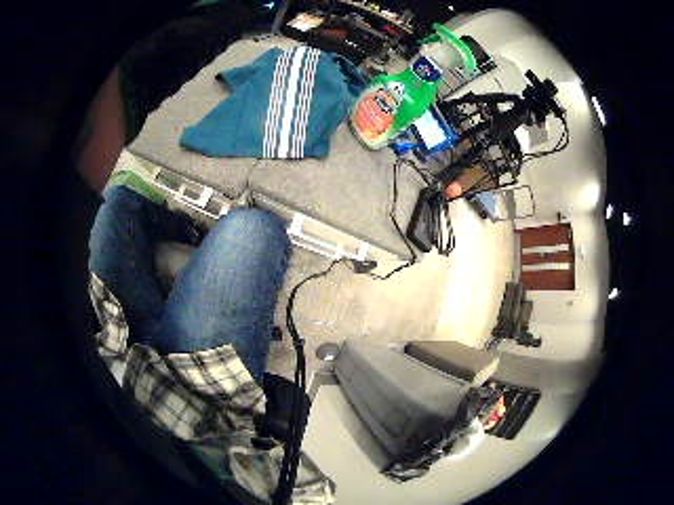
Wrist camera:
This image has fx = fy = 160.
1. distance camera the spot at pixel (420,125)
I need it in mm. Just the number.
356
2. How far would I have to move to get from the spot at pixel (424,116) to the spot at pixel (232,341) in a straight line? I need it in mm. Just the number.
638
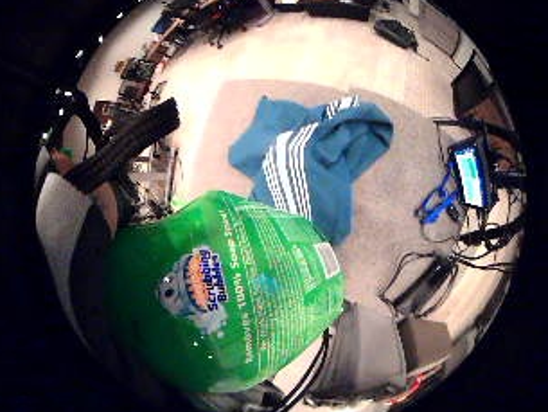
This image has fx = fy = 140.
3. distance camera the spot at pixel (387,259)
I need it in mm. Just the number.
215
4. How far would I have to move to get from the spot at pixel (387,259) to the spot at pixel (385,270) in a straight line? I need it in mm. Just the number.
27
